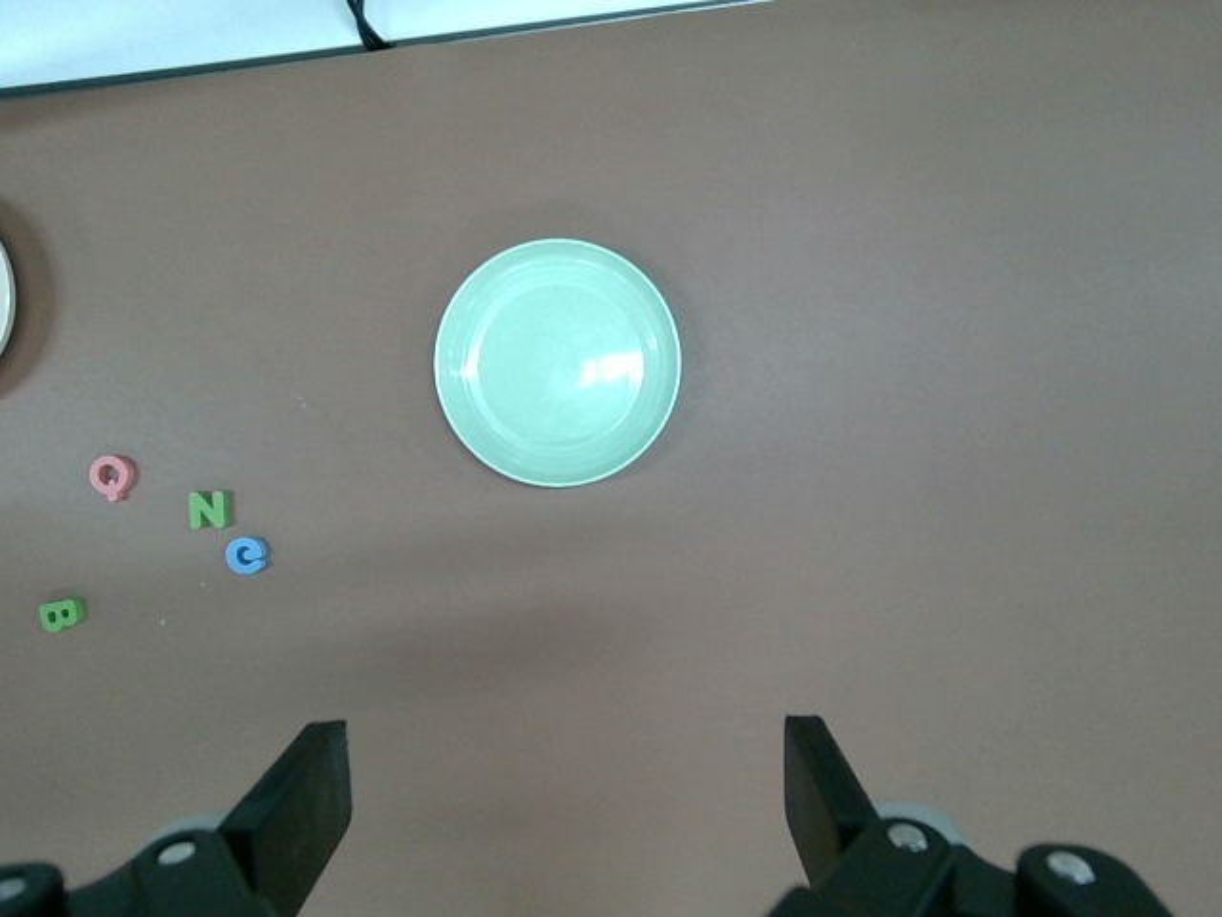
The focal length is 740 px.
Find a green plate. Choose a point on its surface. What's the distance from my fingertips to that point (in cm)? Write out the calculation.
Where the fingertips would meet: at (567, 730), depth ≈ 16.4 cm
Green plate: at (556, 362), depth ≈ 61.1 cm
Ahead = object depth − fingertip depth = 61.1 − 16.4 = 44.7 cm
Right of the fingertips ≈ -3.8 cm
Down from the fingertips ≈ -14.2 cm
Total distance = √(ahead² + right² + down²) = √(44.7² + (-3.8)² + (-14.2)²) = 47.1 cm
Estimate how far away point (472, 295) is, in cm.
59.8
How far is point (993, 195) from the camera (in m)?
0.600
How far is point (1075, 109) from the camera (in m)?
0.596
